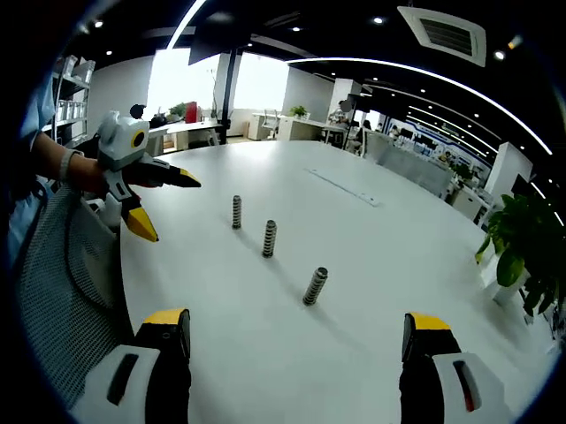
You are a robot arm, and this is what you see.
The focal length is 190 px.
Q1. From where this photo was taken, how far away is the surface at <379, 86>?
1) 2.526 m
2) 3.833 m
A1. 2)

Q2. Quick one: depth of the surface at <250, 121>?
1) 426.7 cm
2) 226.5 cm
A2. 1)

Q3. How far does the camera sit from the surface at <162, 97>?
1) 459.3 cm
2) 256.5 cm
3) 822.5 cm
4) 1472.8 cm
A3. 2)

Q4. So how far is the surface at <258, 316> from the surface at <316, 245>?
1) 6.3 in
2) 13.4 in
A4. 1)

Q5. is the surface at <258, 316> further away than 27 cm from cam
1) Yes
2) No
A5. 2)

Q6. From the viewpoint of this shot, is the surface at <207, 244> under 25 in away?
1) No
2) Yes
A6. 2)

